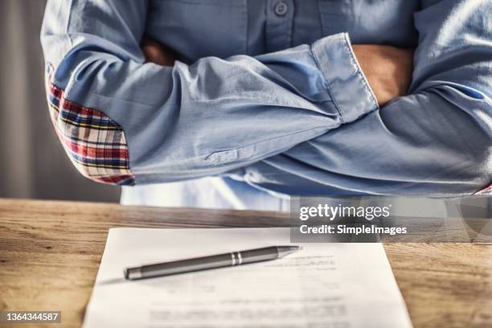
how long the black pen at (x=211, y=262) in real life
(Unit: inches) Just the number.
5.9

I'd like the distance from the camera to the shirt cuff at (x=343, y=77). (Unit: inches) Just the number.
29.4

